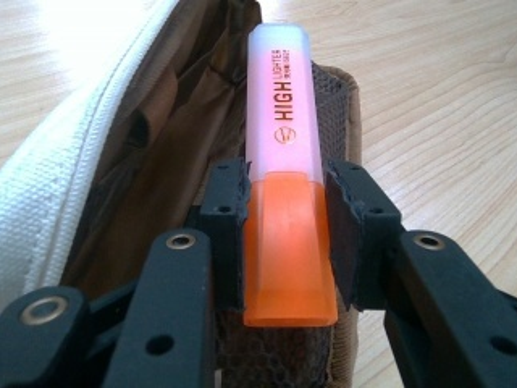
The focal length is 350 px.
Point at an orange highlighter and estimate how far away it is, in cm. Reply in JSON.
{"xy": [290, 301], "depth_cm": 7.8}
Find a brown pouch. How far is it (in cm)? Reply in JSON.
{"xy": [176, 131], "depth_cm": 22.3}
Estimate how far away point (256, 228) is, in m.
0.086
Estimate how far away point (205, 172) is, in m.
0.207
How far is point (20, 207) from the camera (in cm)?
7.0
